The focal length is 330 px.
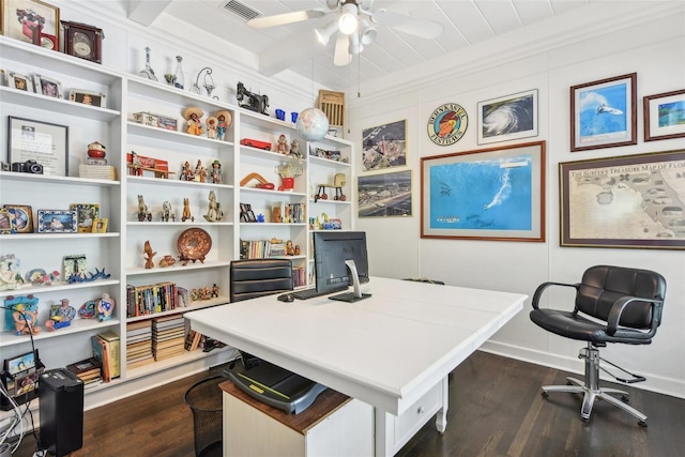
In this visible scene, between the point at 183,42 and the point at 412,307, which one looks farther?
the point at 183,42

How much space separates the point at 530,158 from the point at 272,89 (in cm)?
273

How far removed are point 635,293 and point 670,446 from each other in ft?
2.93

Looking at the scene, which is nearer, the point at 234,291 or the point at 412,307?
the point at 412,307

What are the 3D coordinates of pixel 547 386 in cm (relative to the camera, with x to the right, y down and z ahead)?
(148, 114, 238)

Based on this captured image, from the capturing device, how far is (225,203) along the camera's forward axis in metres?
3.10

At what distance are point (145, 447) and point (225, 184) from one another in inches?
79.1

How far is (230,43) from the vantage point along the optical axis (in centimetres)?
320

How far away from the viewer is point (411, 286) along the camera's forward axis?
2.42 meters

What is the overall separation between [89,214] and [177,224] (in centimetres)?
56

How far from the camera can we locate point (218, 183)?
9.80 ft

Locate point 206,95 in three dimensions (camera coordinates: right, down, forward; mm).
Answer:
(-1246, -1212, 3021)

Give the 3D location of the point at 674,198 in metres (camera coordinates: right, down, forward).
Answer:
(2.39, -0.22, 2.38)

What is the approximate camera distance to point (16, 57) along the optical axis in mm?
2078

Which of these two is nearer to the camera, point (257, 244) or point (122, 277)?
point (122, 277)

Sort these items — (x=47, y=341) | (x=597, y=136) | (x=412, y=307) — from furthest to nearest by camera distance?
(x=597, y=136) > (x=47, y=341) > (x=412, y=307)

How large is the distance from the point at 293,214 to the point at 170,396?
199 centimetres

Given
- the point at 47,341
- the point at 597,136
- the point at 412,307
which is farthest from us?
the point at 597,136

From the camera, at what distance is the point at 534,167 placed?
9.70 feet

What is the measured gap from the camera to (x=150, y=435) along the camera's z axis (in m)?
1.92

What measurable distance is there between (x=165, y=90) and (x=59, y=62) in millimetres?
630

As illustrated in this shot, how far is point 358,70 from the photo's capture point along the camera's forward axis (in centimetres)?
374

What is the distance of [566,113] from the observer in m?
2.82
